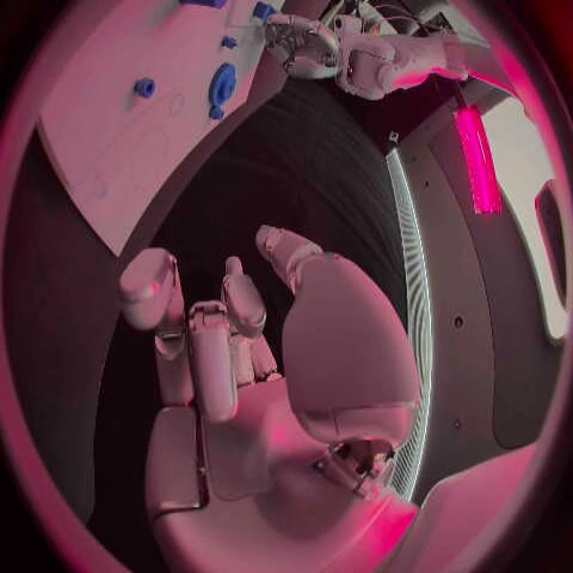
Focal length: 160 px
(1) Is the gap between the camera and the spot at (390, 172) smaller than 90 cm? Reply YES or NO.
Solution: NO.
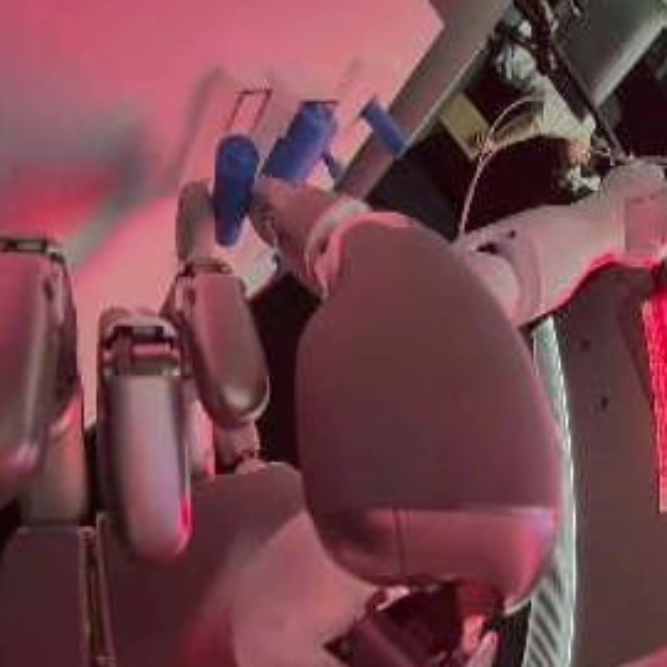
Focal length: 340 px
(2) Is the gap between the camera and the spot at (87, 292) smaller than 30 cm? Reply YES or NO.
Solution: YES.
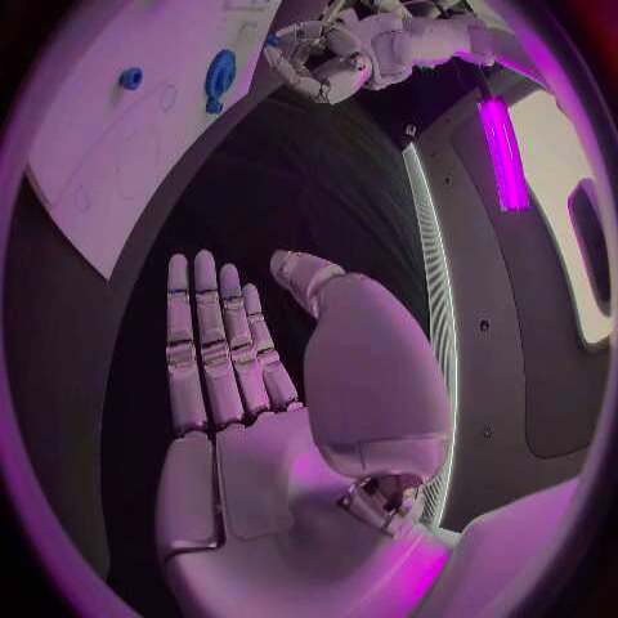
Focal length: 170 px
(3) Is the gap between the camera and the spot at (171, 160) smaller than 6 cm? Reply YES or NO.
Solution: NO.
